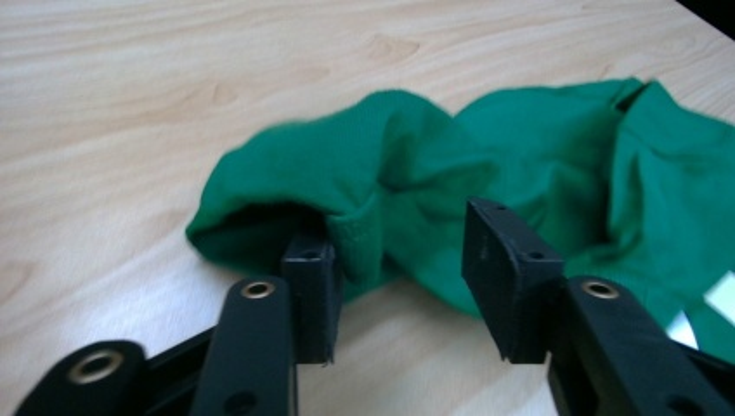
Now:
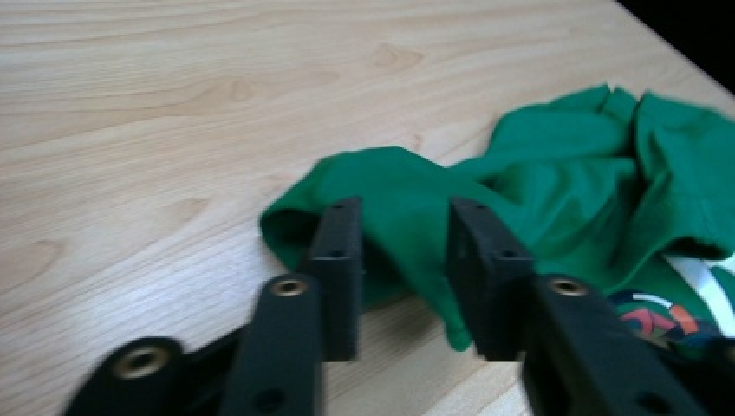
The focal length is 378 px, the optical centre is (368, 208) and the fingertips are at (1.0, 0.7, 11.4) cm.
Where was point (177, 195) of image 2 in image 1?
[155, 207]
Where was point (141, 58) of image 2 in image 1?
[120, 66]
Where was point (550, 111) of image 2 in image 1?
[554, 97]
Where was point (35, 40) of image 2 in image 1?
[12, 55]
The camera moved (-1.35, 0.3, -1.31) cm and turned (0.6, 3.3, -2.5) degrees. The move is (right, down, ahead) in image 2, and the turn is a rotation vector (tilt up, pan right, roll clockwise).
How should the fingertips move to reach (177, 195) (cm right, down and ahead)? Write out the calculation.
Same point in image 1: (155, 207)
Lens distortion: small
Corrected for the turn = (155, 207) rotated by (-0.6, -3.3, 2.5) degrees = (126, 201)
Shift in x = 126 − 177 = -51 px
Pixels from centre = 126 − 368 = -242 px
Depth = (focal length × move right − pixels from centre × move ahead) ÷ shift = (378 × (-1.35) − (-242) × (-1.31)) ÷ (-51) = (-510.3 − 317.02) ÷ (-51) = -827.32 ÷ (-51) = 16.2 cm
Right of the camera = (x − centre x) × depth ÷ focal length = (177 − 368) × 16.2 ÷ 378 = -8.2 cm
Down from the camera = (y − centre y) × depth ÷ focal length = (195 − 208) × 16.2 ÷ 378 = -0.6 cm
From the fingertips = (right, down, depth) − fingertips = (-8.2, -0.6, 16.2) − (1.0, 0.7, 11.4) = (-9.2, -1.3, 4.8) cm
Between the fingers? no
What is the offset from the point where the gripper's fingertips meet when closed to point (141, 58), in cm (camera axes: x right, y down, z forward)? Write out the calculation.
Same point in image 1: (120, 66)
Lens distortion: small
Corrected for the turn = (120, 66) rotated by (-0.6, -3.3, 2.5) degrees = (95, 53)
Shift in x = 95 − 141 = -46 px
Pixels from centre = 95 − 368 = -273 px
Depth = (focal length × move right − pixels from centre × move ahead) ÷ shift = (378 × (-1.35) − (-273) × (-1.31)) ÷ (-46) = (-510.3 − 357.63) ÷ (-46) = -867.93 ÷ (-46) = 18.9 cm
Right of the camera ≈ -11.5 cm
Down from the camera ≈ -7.6 cm
From the fingertips = (right, down, depth) − fingertips = (-11.5, -7.6, 18.9) − (1.0, 0.7, 11.4) = (-12.5, -8.3, 7.5) cm
Between the fingers? no
